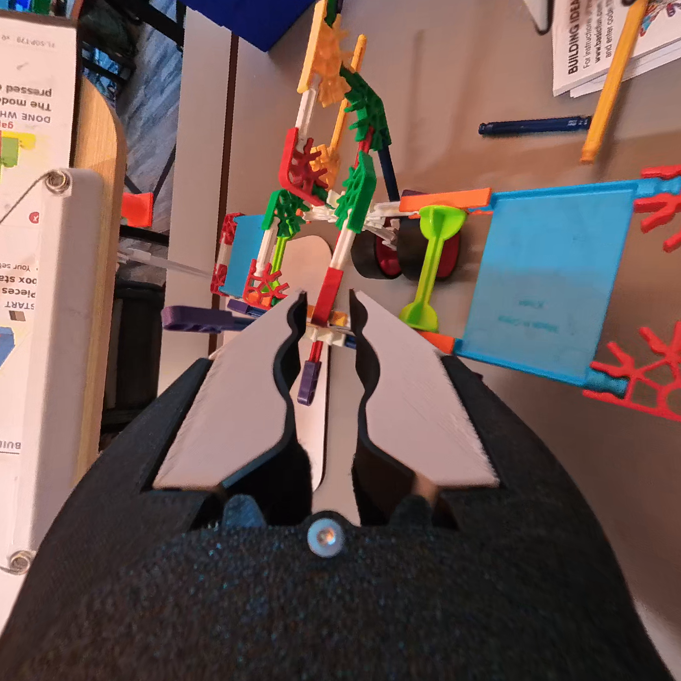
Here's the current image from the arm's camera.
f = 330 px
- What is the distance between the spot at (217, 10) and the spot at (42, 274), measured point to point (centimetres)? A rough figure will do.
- ~31 centimetres
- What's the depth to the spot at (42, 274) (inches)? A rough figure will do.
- Around 6 inches.
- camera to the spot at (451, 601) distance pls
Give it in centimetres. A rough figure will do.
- Roughly 5 centimetres.
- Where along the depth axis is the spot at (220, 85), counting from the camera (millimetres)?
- 416 millimetres.
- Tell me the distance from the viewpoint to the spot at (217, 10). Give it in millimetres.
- Estimated at 293 millimetres.
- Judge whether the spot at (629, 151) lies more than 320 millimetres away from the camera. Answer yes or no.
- no
